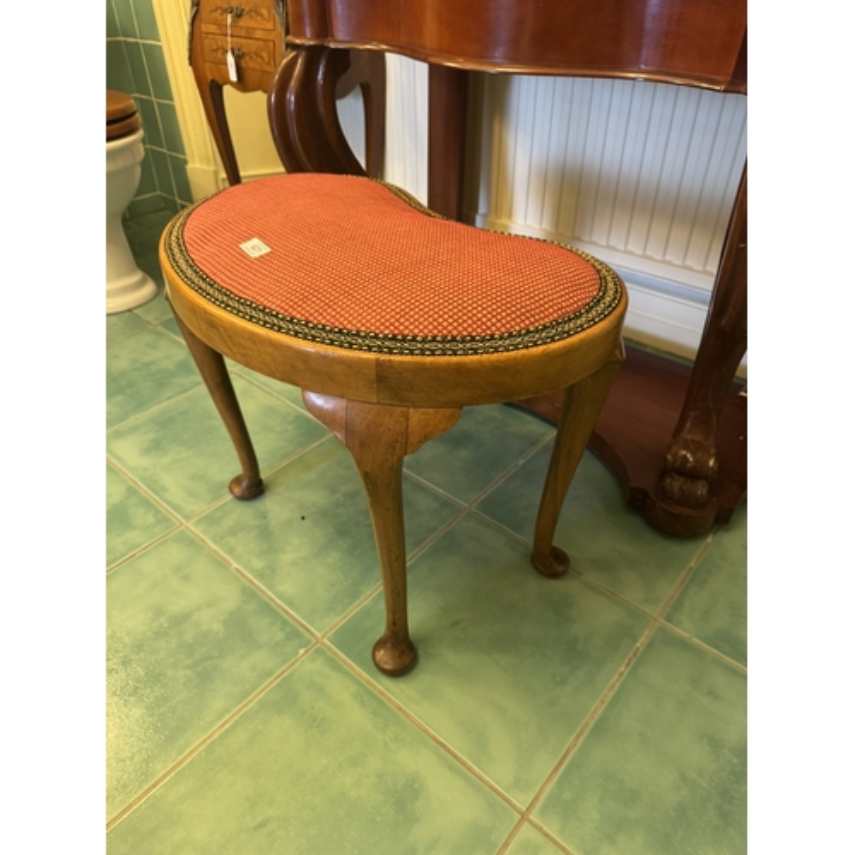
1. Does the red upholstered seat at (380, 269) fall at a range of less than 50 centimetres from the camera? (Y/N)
N
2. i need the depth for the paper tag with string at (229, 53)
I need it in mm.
1506 millimetres
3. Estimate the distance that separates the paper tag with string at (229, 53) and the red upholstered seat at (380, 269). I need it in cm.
85.2 centimetres
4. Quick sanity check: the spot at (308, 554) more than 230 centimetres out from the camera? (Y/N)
N
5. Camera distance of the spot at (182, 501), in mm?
1316 millimetres
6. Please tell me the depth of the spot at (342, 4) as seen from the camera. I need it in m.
1.173 metres
